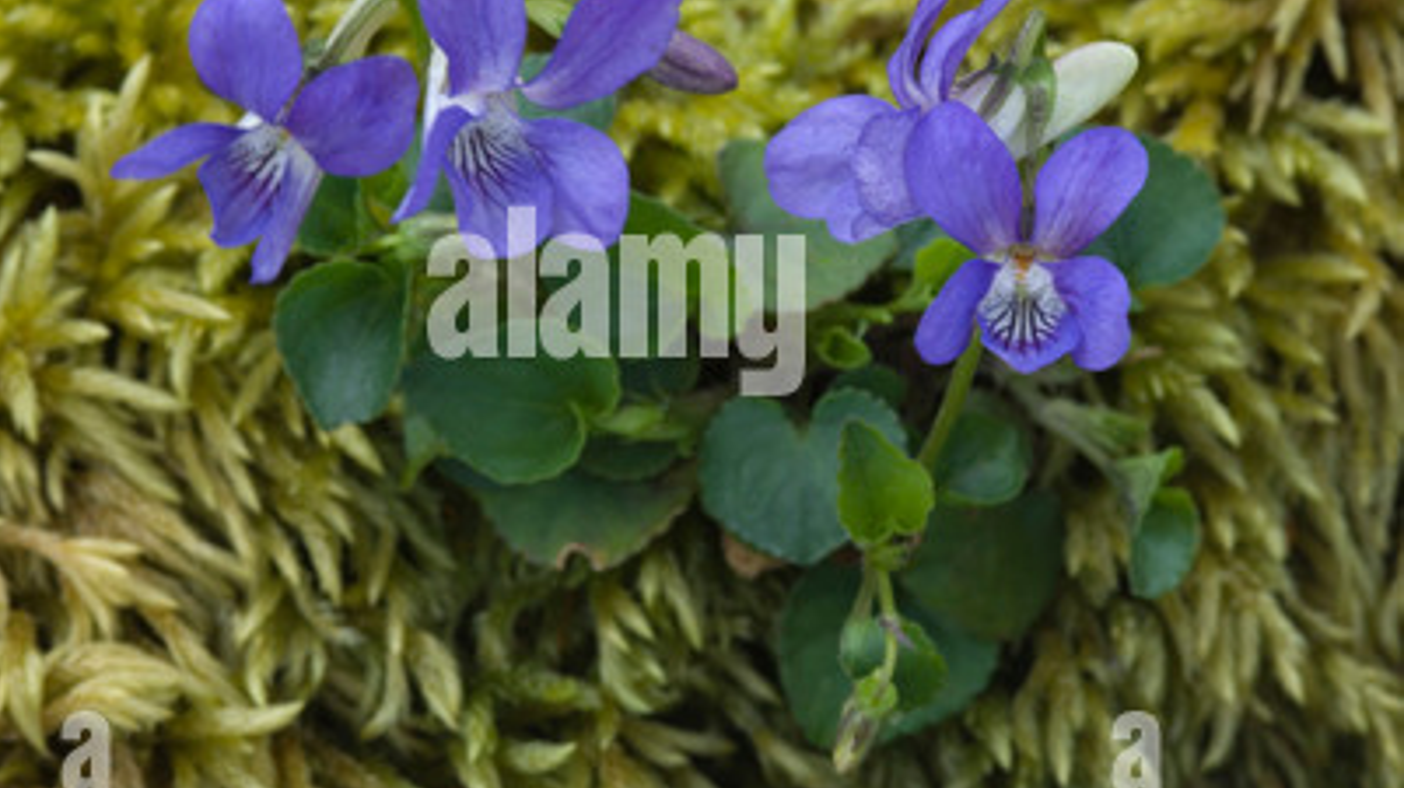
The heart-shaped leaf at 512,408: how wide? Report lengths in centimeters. about 1.7 cm
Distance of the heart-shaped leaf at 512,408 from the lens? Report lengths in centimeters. about 21.8 cm
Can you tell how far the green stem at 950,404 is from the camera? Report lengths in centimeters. about 20.8 cm
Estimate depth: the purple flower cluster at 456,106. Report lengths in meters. about 0.187 m
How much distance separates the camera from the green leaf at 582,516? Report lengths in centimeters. about 22.6 cm
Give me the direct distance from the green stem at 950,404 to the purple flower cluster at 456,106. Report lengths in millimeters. about 48 mm
